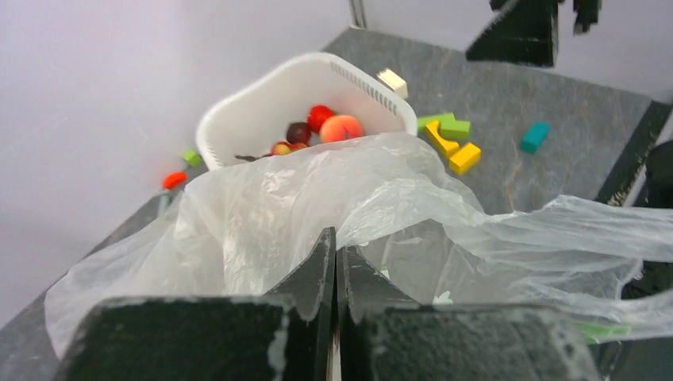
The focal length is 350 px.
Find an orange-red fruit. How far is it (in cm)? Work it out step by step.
Location: (342, 128)
Edges: (320, 131), (359, 124)
Size in the image = √((359 − 320)² + (131 − 124)²) = 40 px
Real size ≈ 7.4 cm
Distance from the camera = focal length × real size / size in the image = 350 × 7.4 / 40 = 64.8 cm
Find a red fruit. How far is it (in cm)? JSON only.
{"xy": [321, 113], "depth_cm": 68.0}
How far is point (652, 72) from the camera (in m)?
0.60
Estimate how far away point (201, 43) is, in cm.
68.6
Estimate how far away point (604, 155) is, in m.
0.55
